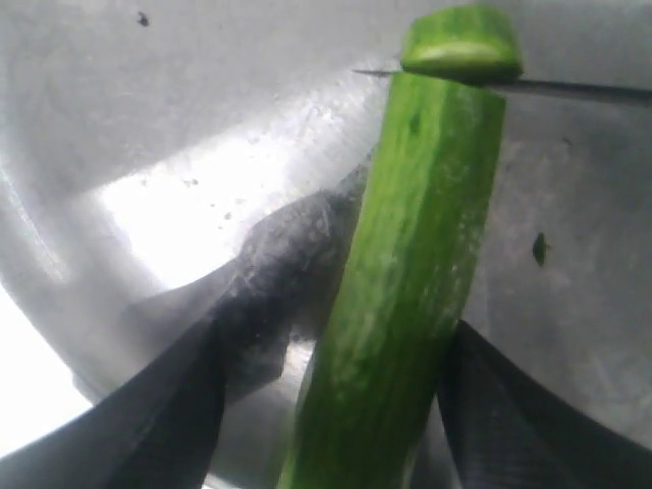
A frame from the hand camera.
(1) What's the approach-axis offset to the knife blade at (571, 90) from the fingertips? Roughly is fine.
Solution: 0.02 m
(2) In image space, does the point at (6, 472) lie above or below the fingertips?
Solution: below
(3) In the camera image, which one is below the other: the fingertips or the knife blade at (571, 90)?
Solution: the fingertips
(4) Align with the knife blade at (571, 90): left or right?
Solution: right
